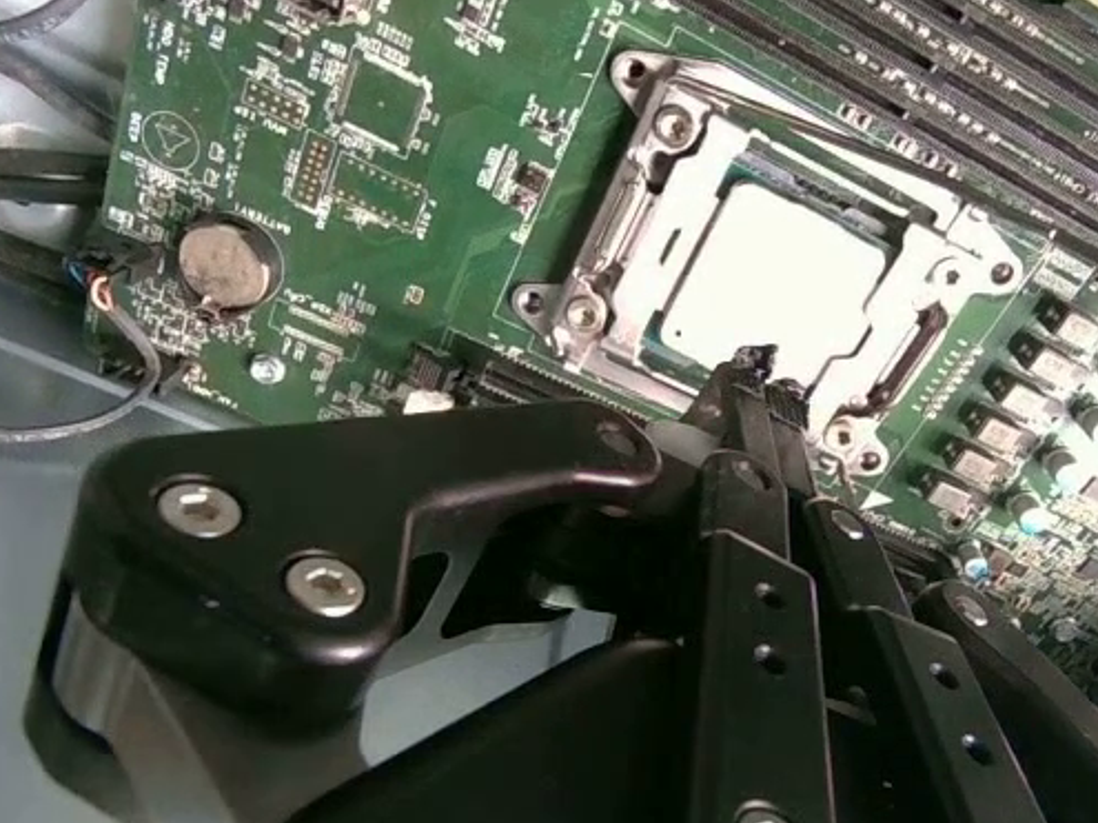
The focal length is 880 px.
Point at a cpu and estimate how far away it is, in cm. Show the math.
Position in the image: (766, 273)
Edge pixels: (696, 253), (856, 343)
Span in the image = sqrt((856 - 696)^2 + (343 - 253)^2) = 184 px
Real span: about 4.3 cm
Depth = focal length * real span / span in the image = 880 * 4.3 / 184 = 20.6 cm
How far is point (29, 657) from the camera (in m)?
0.152
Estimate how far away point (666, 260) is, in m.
0.195
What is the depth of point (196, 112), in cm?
18.7
